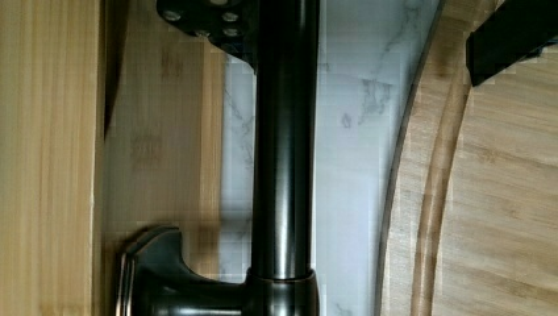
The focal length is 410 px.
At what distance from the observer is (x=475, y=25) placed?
7.92 inches

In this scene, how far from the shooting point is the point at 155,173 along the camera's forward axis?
15.5 centimetres

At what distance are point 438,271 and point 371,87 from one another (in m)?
0.102

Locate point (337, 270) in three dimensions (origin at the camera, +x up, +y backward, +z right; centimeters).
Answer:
(-6.5, -22.7, 2.9)

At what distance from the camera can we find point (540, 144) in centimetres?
19.9

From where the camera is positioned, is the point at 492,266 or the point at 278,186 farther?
the point at 492,266

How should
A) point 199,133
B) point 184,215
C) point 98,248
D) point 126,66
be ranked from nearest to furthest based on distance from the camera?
point 98,248, point 126,66, point 184,215, point 199,133

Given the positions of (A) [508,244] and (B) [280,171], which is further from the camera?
(A) [508,244]

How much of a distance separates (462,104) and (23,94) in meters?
0.185

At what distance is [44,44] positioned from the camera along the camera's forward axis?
4.01 inches

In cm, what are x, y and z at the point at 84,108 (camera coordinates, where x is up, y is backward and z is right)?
(1.1, -10.1, -5.0)

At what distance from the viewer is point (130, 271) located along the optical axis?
0.127m

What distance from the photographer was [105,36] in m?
0.105

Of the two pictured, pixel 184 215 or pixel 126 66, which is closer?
pixel 126 66

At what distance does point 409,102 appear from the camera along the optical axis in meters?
0.212

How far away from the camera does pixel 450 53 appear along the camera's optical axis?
0.666ft

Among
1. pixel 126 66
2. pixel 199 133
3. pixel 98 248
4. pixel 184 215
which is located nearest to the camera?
pixel 98 248

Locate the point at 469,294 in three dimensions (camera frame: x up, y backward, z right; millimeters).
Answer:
(-70, -204, 92)

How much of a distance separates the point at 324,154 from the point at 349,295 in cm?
8.0

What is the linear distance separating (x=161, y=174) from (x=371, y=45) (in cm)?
13.3

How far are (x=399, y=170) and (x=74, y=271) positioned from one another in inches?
6.06

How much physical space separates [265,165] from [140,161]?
4.3 cm

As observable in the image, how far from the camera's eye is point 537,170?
20.0cm
